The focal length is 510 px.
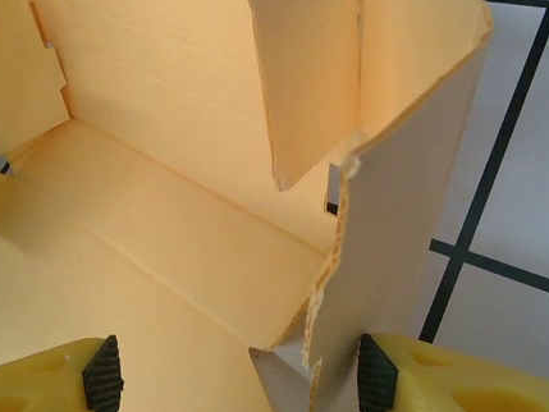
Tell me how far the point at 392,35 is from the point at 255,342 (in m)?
0.10

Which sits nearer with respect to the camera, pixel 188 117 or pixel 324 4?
pixel 324 4

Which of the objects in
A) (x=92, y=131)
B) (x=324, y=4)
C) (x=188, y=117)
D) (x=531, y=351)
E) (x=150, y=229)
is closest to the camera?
(x=324, y=4)

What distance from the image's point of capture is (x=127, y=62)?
0.566ft

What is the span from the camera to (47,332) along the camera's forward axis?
182 millimetres

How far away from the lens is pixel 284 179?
0.12 m

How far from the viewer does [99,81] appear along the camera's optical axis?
19.3cm

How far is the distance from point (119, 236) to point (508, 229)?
136 mm

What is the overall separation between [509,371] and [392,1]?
73 millimetres

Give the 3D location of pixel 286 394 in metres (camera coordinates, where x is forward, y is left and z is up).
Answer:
(0.157, -0.003, -0.057)

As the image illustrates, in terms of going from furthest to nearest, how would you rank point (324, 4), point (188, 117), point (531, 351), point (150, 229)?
point (150, 229) > point (188, 117) > point (531, 351) > point (324, 4)

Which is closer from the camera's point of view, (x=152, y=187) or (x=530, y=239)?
(x=530, y=239)

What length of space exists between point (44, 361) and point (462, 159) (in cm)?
14.2

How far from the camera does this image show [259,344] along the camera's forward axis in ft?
0.54

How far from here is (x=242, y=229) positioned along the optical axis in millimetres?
184

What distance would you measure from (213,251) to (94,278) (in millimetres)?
48

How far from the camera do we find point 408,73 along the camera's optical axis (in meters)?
0.11

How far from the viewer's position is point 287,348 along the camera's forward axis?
16.3 cm

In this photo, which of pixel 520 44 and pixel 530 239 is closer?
pixel 530 239

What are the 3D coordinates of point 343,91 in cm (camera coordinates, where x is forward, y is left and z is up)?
(12.5, -1.7, 2.8)

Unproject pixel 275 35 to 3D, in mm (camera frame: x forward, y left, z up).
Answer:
(96, 0, 33)

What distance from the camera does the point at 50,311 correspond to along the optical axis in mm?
186
